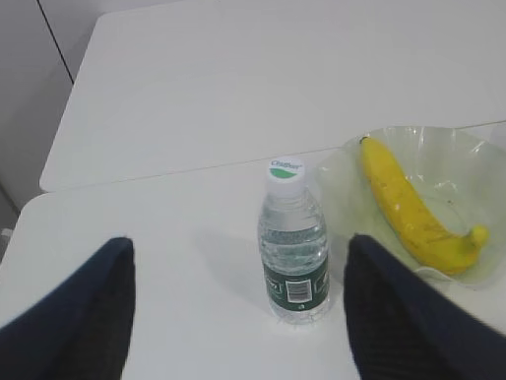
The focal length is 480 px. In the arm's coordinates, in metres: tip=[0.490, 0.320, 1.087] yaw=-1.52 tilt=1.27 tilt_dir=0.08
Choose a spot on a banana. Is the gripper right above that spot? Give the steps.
Banana: at (407, 208)
Spot straight below the gripper: below the image
Offset right in the image ≈ 0.149 m
Offset up in the image ≈ 0.272 m
Image right, in the arm's axes = (cos(yaw), sin(yaw)) = (cos(-1.52), sin(-1.52)) = (0.051, -0.999)
Image up, in the arm's axes = (-sin(yaw), cos(yaw)) = (0.999, 0.051)
Move = offset right × image right + offset up × image up = 0.149 × (0.051, -0.999) + 0.272 × (0.999, 0.051) = (0.279, -0.135) m
Target = tip + move = (0.490, 0.320) + (0.279, -0.135) = (0.769, 0.185) m
Distance to move = √(0.279² + (-0.135)²) = 0.310 m
Lined up (within 0.02 m)? 0.310 ≥ 0.02, so no
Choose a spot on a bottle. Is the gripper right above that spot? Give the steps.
Bottle: at (293, 252)
Spot straight below the gripper: below the image
Offset right in the image ≈ 0.026 m
Offset up in the image ≈ 0.175 m
Image right, in the arm's axes = (cos(yaw), sin(yaw)) = (cos(-1.52), sin(-1.52)) = (0.051, -0.999)
Image up, in the arm's axes = (-sin(yaw), cos(yaw)) = (0.999, 0.051)
Move = offset right × image right + offset up × image up = 0.026 × (0.051, -0.999) + 0.175 × (0.999, 0.051) = (0.176, -0.017) m
Target = tip + move = (0.490, 0.320) + (0.176, -0.017) = (0.666, 0.303) m
Distance to move = √(0.176² + (-0.017)²) = 0.177 m
Lined up (within 0.02 m)? 0.177 ≥ 0.02, so no
